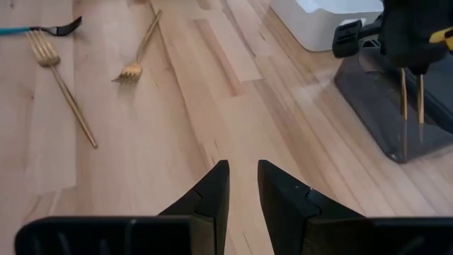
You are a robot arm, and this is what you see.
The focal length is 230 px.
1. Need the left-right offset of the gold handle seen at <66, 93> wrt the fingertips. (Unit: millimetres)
Left by 218 mm
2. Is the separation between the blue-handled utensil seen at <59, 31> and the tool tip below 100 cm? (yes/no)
Yes
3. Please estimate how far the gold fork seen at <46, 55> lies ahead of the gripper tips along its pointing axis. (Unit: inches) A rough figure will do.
10 in
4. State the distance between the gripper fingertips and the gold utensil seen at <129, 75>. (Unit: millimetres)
284 mm
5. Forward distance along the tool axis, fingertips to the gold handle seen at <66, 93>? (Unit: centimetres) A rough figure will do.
20 cm
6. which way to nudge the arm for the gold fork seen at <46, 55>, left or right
Left
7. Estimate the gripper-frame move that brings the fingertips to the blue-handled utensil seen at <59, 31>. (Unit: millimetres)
Left by 273 mm, then up by 72 mm, then forward by 294 mm
